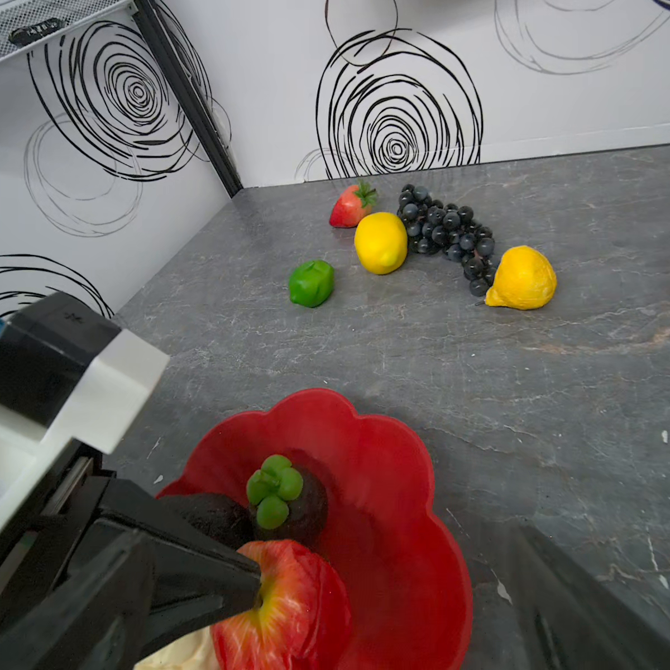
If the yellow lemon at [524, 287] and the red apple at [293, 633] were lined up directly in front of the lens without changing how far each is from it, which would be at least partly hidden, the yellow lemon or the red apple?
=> the yellow lemon
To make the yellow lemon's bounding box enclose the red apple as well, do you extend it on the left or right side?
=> left
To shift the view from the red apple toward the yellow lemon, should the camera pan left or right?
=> right
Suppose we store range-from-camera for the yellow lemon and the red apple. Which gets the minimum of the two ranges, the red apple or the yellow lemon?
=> the red apple
